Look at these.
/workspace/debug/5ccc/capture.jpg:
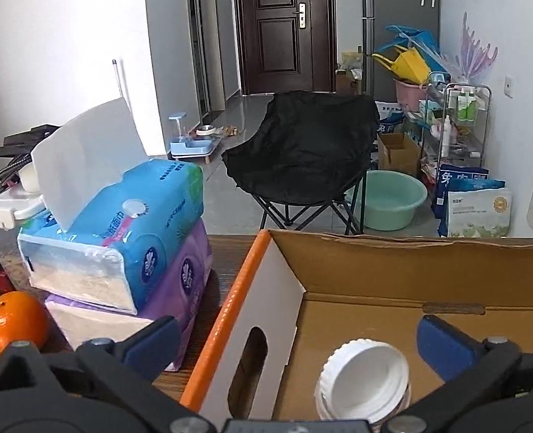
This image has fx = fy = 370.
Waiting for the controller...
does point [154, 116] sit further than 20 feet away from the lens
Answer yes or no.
No
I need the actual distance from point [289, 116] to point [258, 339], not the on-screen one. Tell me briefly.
Around 4.5 feet, point to point.
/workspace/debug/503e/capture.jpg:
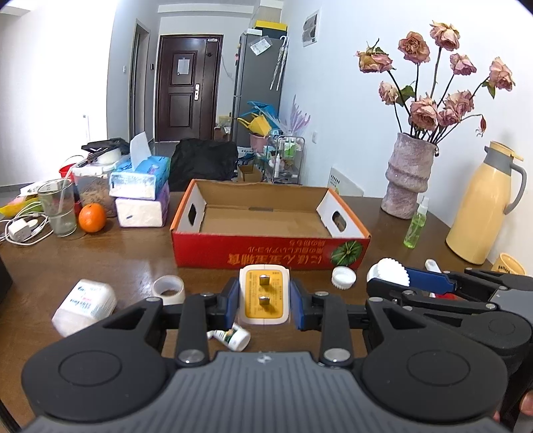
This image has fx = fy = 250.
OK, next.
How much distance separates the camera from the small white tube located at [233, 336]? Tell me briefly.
Around 0.8 feet.
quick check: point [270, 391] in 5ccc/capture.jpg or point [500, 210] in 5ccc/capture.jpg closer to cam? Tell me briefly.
The nearer one is point [270, 391] in 5ccc/capture.jpg.
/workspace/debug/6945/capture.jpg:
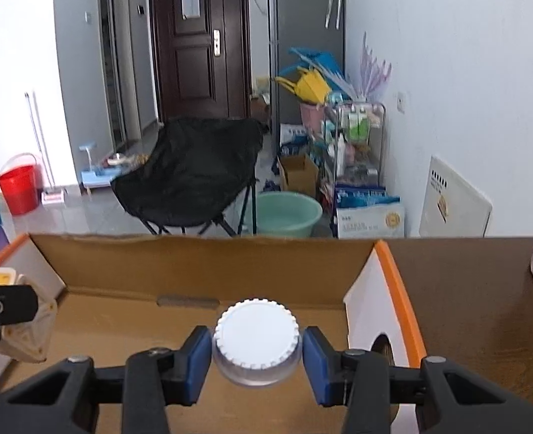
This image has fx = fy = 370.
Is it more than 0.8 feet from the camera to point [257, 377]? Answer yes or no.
No
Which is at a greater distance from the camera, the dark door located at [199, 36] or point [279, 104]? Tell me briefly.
My answer is the dark door located at [199, 36].
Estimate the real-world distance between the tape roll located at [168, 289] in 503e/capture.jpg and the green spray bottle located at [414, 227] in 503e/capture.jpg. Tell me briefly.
Straight line: 1.7 feet.
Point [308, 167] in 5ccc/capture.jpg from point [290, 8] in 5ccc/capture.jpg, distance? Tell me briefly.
Approximately 10.7 feet.
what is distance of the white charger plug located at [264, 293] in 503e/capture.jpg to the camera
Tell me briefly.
Somewhere near 0.4 feet.
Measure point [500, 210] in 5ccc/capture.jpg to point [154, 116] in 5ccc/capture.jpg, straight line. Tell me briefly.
The distance is about 7.1 feet.
